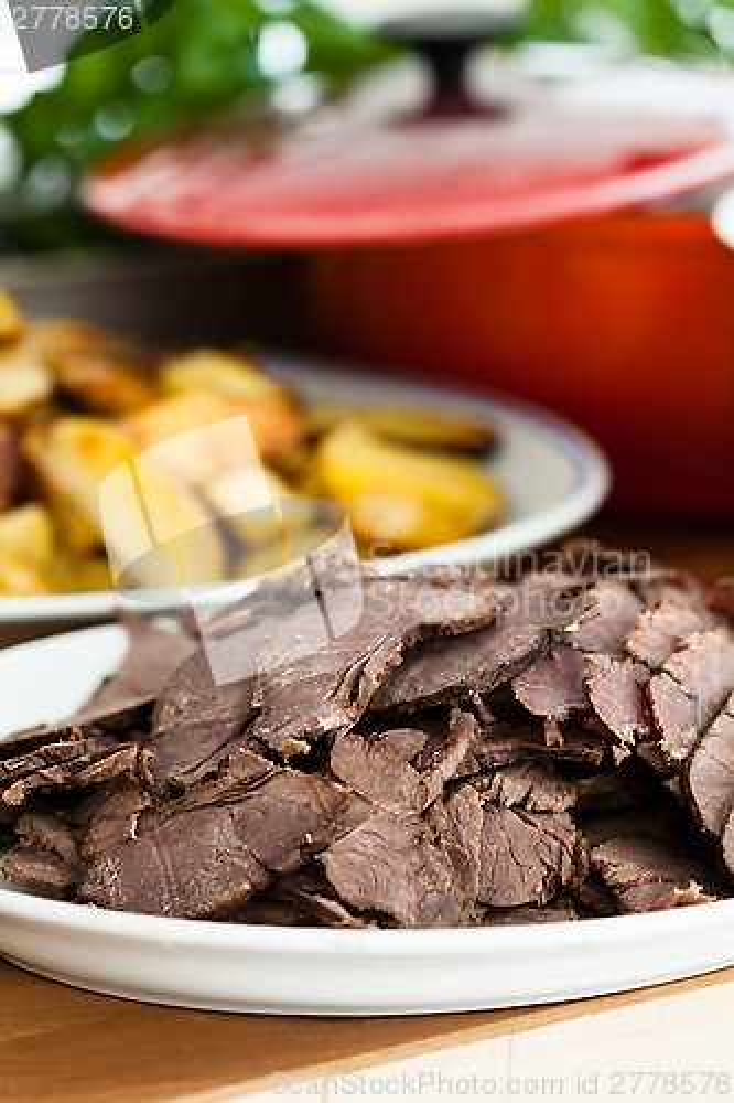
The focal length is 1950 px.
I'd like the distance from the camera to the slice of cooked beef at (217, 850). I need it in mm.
539 millimetres
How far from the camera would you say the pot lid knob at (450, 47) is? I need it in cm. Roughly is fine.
79 centimetres
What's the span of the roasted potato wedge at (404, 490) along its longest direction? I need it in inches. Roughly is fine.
3 inches
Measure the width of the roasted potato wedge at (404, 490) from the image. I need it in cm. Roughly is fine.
4 centimetres
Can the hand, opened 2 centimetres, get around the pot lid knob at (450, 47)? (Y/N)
N
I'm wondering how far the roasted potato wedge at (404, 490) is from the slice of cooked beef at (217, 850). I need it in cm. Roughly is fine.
26 centimetres
